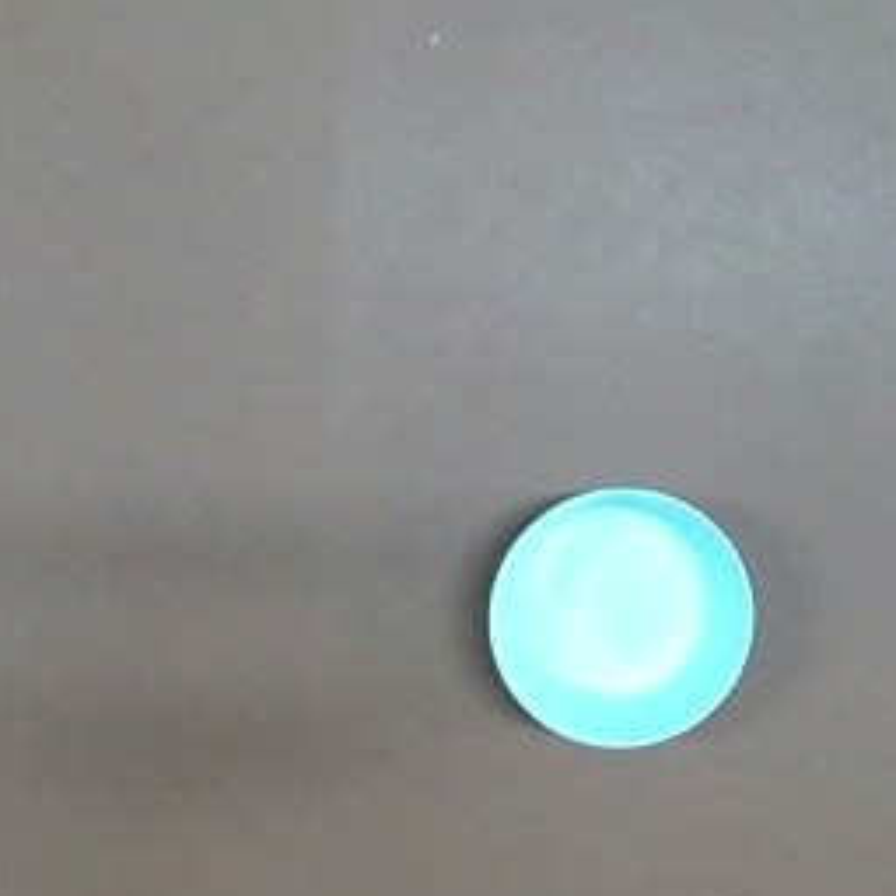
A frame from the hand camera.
The blue bowl located at (624, 589) less wide than 6 centimeters?
No
Range to the blue bowl located at (624, 589), in cm?
64.7
